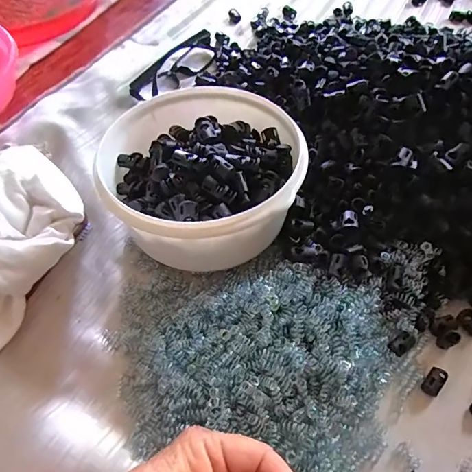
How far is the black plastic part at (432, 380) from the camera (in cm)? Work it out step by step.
Endpoints: (442, 369), (426, 394)
Actual size ≈ 2.2 cm
Apparent size = √((442 - 426)² + (394 - 369)²) = 30 px
Focal length ≈ 390 px
Distance = focal length · actual size / apparent size = 390 · 2.2 / 30 = 28.6 cm
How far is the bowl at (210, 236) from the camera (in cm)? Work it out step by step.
Endpoints: (92, 173), (306, 173)
Actual size ≈ 18.2 cm
Apparent size = 306 - 92 = 214 px
Distance = focal length · actual size / apparent size = 390 · 18.2 / 214 = 33.2 cm
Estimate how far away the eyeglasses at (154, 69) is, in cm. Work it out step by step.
Endpoints: (129, 93), (210, 40)
Actual size ≈ 11.3 cm
Apparent size = √((210 - 129)² + (93 - 40)²) = 97 px
Distance = focal length · actual size / apparent size = 390 · 11.3 / 97 = 45.4 cm
